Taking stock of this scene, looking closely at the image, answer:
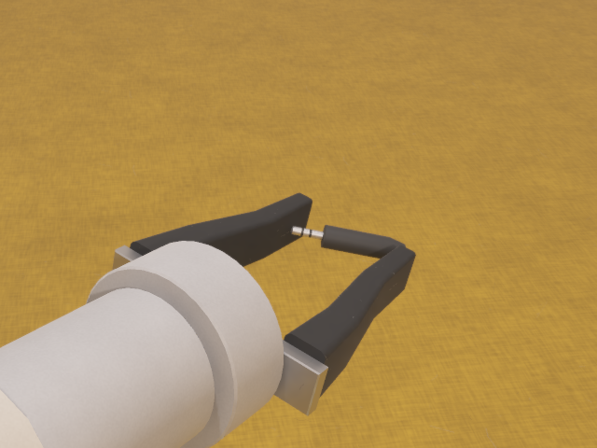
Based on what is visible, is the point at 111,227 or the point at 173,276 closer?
the point at 173,276

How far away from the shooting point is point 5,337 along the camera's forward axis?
69.3cm

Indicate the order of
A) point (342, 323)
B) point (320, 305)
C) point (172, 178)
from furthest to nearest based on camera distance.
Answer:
1. point (172, 178)
2. point (320, 305)
3. point (342, 323)

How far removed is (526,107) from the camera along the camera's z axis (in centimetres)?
115.6

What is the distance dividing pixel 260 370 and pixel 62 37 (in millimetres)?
1139

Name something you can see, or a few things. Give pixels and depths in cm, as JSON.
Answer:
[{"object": "plug", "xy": [351, 241], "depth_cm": 39.5}]

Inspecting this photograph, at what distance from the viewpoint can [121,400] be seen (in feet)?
0.84

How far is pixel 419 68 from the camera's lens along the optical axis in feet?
4.18

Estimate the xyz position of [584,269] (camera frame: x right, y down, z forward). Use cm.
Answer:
(24.7, 3.9, 81.1)

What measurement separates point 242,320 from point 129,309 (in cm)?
3.5

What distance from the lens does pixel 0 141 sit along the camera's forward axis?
101.0cm

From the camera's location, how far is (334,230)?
0.40m

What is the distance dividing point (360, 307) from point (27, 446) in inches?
5.65

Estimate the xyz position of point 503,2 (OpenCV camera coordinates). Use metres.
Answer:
(0.350, -0.378, 1.604)

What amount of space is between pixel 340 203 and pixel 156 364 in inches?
25.50

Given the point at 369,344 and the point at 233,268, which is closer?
the point at 233,268

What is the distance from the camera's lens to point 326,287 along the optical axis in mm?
771

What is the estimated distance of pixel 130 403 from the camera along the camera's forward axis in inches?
10.12
